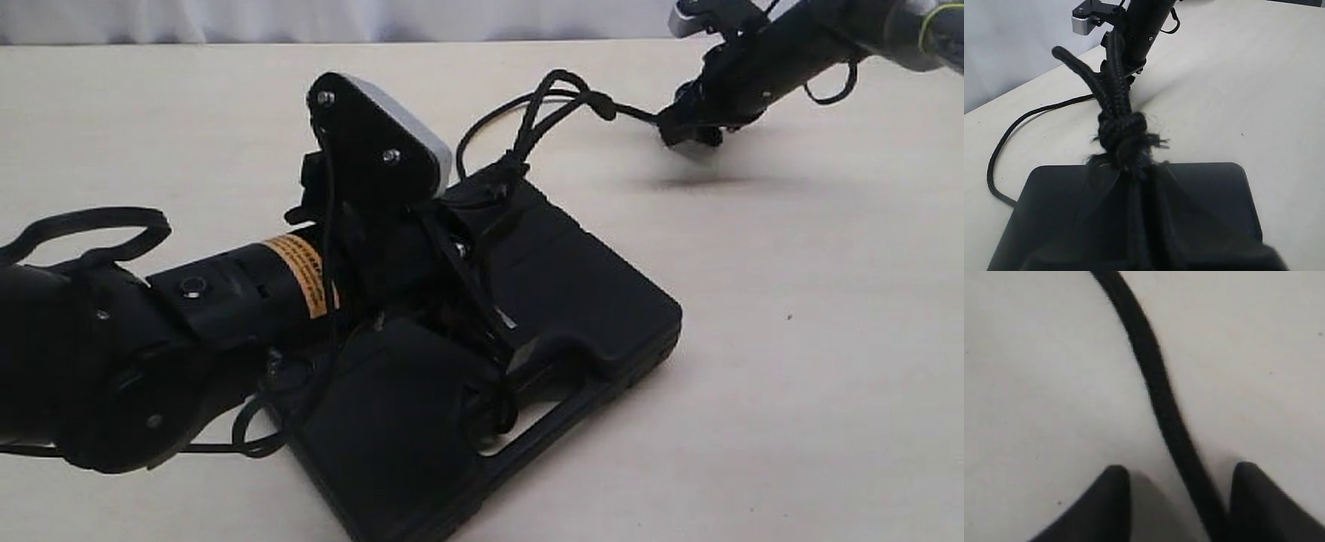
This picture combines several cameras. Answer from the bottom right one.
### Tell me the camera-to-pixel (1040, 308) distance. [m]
0.148 m

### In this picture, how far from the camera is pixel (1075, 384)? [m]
0.142 m

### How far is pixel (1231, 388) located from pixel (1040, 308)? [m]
0.067 m

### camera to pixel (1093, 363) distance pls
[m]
0.143 m

